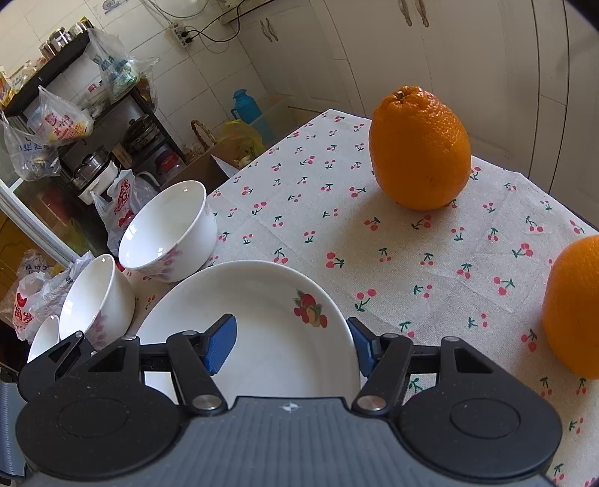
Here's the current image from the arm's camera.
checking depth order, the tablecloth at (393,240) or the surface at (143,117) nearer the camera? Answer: The tablecloth at (393,240).
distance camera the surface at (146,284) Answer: ~11.2 inches.
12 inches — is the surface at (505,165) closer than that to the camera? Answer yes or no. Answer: No.
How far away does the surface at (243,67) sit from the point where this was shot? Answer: ~56.5 inches.
